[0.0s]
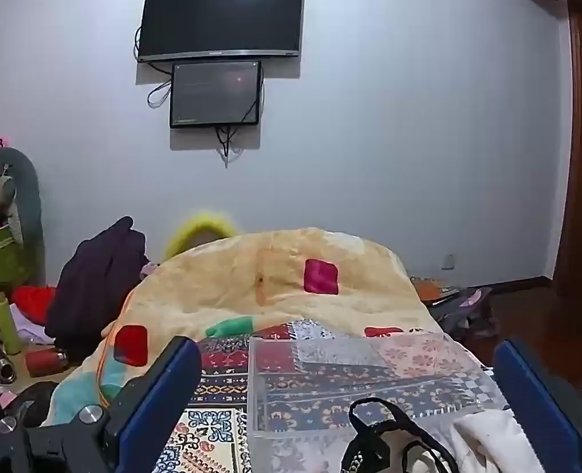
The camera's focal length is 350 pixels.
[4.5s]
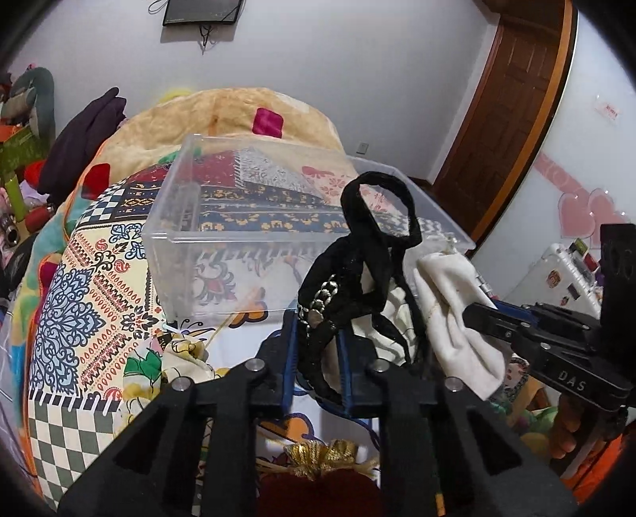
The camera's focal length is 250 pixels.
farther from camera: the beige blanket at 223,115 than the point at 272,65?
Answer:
No.
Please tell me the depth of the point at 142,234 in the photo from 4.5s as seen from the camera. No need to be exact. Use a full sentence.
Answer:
In camera coordinates, the point at 142,234 in the photo from 4.5s has a depth of 0.1 metres.
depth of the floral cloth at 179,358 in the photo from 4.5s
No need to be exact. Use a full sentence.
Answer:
The distance between the lens and the floral cloth at 179,358 in the photo from 4.5s is 0.1 metres.
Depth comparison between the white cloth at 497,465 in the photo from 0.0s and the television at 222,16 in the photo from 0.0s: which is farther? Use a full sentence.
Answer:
When the white cloth at 497,465 in the photo from 0.0s and the television at 222,16 in the photo from 0.0s are compared by camera distance, the farther is the television.
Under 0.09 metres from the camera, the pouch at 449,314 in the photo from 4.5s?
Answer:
No.
